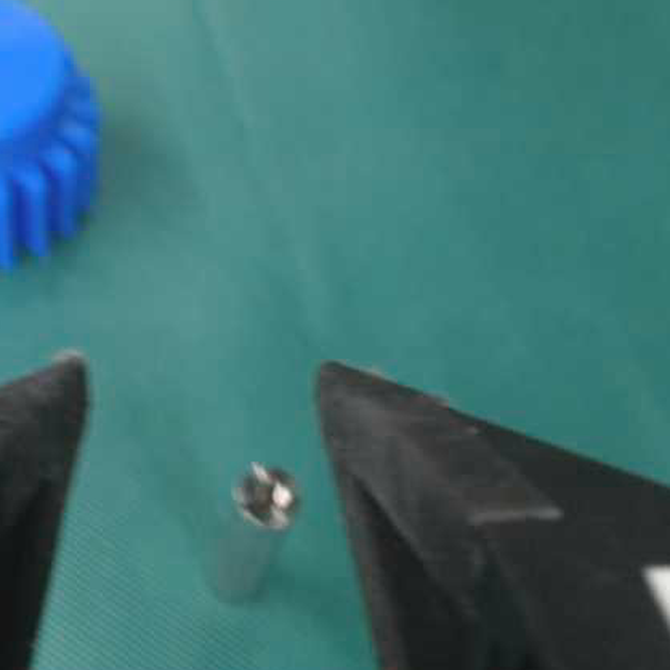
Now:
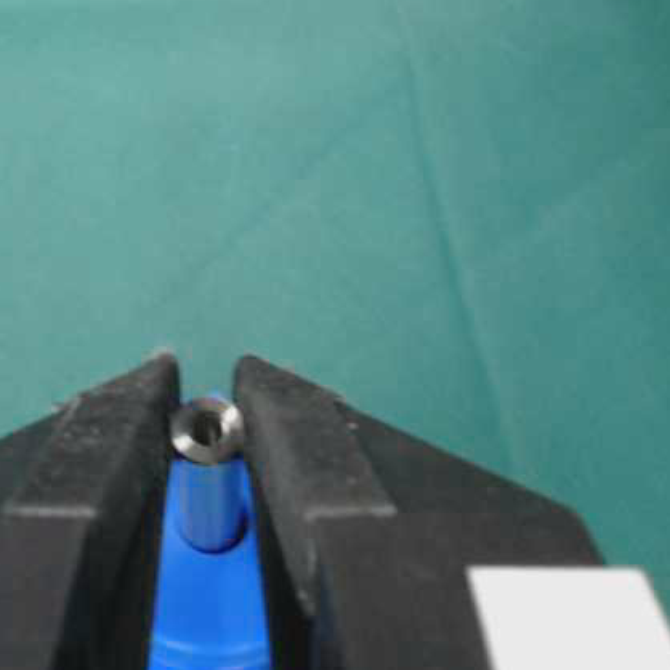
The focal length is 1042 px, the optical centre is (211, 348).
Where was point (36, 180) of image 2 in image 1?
out of view
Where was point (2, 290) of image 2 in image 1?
out of view
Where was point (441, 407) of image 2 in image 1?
[173, 56]
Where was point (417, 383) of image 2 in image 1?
[152, 41]
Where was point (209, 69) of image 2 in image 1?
out of view
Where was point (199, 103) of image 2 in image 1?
out of view
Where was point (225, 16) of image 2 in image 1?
out of view
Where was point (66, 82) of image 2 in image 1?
out of view
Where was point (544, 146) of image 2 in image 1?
out of view
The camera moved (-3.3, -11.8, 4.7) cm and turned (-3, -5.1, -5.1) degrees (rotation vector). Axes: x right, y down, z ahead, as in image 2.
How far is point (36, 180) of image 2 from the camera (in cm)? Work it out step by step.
Same point in image 1: out of view, so can't triangulate
Depth ~ 28.3 cm
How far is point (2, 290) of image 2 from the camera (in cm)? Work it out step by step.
Same point in image 1: out of view, so can't triangulate
Depth ~ 26.7 cm
